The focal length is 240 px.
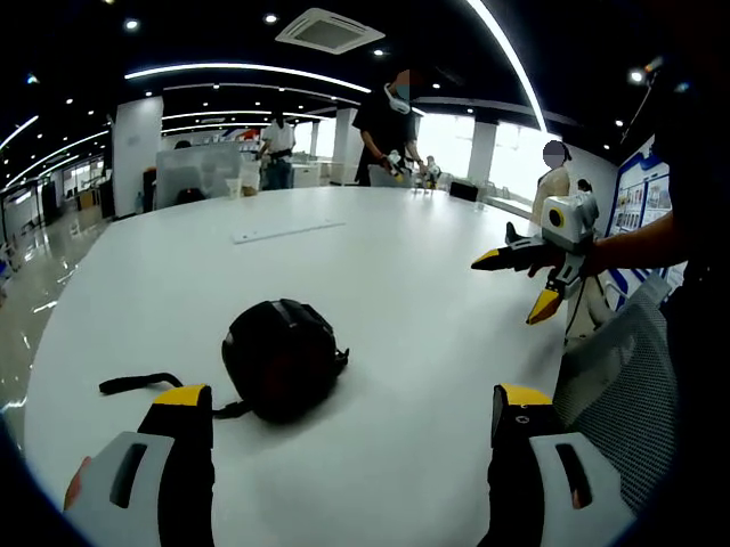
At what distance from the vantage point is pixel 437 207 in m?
1.133

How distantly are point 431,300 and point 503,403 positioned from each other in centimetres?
28.6

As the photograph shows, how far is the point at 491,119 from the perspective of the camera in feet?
13.234

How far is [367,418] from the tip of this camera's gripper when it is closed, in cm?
9.3

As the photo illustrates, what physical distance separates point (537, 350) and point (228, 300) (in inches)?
17.56

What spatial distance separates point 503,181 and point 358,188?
4.764m

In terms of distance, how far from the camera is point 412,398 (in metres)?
0.206

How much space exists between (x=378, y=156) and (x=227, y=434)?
1709 millimetres

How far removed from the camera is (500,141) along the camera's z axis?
416.4 centimetres

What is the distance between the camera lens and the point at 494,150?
4338 mm

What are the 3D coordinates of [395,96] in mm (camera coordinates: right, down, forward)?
(270, -1371, 1419)

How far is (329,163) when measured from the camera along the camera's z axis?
558.0 centimetres

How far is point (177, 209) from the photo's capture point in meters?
0.727

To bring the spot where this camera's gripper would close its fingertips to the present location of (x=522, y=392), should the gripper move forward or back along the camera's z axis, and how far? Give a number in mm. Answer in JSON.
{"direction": "back", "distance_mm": 31}

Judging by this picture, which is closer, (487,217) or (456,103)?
(487,217)

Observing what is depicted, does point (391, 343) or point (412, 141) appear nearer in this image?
point (391, 343)

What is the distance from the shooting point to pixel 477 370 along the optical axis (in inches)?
9.31

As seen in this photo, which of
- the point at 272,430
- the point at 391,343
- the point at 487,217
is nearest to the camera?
the point at 272,430

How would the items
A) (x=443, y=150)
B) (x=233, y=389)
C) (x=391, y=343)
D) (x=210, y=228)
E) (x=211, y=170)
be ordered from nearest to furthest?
(x=233, y=389)
(x=391, y=343)
(x=210, y=228)
(x=211, y=170)
(x=443, y=150)

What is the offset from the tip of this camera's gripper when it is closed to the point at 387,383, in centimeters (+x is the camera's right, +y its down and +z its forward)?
(2.4, 4.5, 10.4)

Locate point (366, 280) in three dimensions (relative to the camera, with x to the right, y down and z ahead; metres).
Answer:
(0.012, 0.004, 0.393)

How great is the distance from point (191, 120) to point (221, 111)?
1015 mm

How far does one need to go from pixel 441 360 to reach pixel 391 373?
64 mm

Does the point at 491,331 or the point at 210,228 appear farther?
the point at 210,228

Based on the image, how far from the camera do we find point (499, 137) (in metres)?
4.146

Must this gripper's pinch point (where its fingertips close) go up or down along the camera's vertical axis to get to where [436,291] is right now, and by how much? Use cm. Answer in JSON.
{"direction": "up", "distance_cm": 3.7}

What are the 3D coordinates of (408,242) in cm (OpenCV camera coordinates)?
(12.5, -9.1, 59.6)
